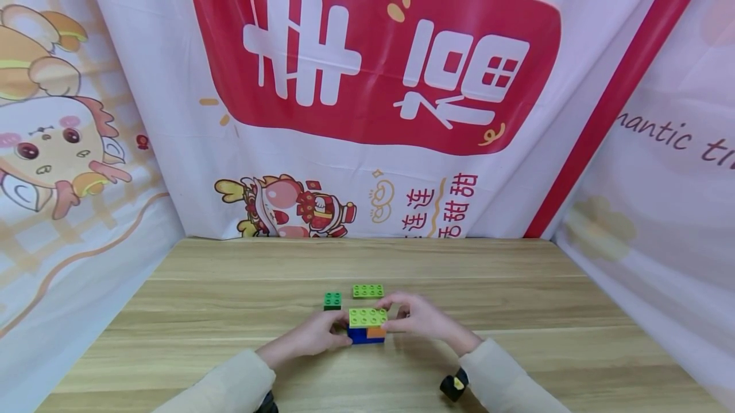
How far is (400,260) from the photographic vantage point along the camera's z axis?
68.5 centimetres

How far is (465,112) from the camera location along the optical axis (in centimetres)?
57.7

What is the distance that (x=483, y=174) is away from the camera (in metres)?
0.673

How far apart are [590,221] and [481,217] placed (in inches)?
10.09

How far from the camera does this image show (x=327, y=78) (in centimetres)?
51.5

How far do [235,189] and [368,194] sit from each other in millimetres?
326

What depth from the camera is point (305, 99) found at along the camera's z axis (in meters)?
0.528

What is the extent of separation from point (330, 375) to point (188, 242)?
518 millimetres

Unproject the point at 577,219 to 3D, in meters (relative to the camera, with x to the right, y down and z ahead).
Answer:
(0.541, 0.039, 0.733)

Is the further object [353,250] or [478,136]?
[353,250]

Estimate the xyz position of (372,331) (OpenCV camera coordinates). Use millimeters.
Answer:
(-1, 239, 474)

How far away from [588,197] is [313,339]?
0.732 metres

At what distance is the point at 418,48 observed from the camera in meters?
0.511

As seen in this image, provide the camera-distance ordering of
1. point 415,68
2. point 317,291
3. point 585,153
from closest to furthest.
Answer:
1. point 415,68
2. point 317,291
3. point 585,153

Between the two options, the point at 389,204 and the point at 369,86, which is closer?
the point at 369,86

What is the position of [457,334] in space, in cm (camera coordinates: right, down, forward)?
(12.0, 20.1, 39.0)

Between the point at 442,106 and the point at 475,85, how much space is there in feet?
0.239

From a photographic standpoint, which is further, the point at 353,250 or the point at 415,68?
the point at 353,250

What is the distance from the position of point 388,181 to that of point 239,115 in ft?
1.165

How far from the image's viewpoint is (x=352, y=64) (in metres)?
0.505

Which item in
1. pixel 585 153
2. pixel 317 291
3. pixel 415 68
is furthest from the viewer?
pixel 585 153

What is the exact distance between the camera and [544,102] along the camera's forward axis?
57.8cm

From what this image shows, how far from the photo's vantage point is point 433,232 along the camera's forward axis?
775 mm
